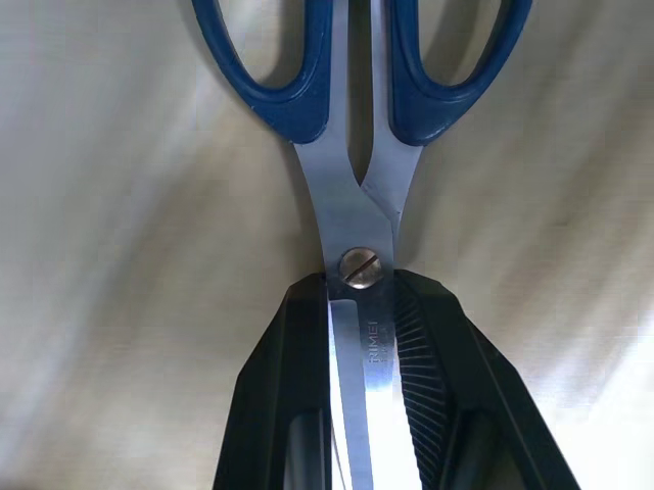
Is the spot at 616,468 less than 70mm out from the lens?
No
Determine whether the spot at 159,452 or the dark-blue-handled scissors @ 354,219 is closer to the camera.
dark-blue-handled scissors @ 354,219
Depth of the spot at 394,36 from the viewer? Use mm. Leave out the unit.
77
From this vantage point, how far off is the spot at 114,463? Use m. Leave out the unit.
0.115
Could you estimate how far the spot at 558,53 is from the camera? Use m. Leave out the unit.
0.092
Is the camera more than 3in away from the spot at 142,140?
Yes
